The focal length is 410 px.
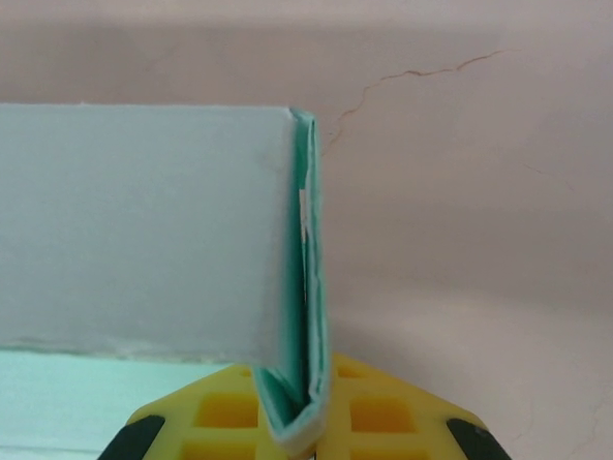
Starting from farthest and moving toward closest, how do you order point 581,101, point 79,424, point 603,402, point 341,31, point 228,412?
point 341,31
point 581,101
point 603,402
point 79,424
point 228,412

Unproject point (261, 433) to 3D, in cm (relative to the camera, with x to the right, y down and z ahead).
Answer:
(-0.7, 3.2, 6.3)

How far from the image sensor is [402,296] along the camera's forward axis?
0.194 m

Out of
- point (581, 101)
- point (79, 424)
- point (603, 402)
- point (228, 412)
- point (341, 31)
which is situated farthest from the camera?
point (341, 31)

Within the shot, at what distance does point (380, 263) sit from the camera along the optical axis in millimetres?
199

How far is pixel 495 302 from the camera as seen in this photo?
0.613 feet

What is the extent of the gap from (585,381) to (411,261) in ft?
0.288

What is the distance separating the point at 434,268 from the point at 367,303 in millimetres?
36

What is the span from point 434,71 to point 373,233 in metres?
0.094

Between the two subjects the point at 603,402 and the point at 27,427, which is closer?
the point at 27,427

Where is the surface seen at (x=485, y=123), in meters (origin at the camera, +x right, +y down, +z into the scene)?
(0.091, -0.054, 0.206)

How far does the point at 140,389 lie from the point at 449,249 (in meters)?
0.145

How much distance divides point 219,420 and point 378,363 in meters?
0.130

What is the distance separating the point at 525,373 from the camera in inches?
7.03

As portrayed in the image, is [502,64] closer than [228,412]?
No

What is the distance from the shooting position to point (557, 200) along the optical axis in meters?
0.193

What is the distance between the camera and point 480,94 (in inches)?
8.27

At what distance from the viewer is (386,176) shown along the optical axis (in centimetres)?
20.8

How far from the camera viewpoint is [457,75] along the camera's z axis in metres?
0.214

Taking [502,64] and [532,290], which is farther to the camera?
[502,64]

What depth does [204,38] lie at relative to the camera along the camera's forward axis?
0.244 m

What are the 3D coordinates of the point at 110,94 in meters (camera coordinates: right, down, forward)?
(-0.121, -0.083, 0.246)
